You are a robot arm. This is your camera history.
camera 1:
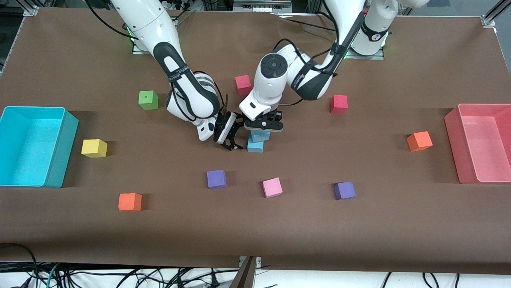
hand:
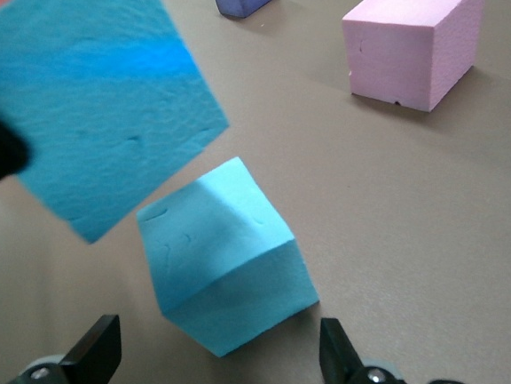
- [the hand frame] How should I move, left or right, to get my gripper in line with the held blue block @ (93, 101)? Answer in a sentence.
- The answer is left.
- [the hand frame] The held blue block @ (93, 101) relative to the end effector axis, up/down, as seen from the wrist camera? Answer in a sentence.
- It's 10cm up.
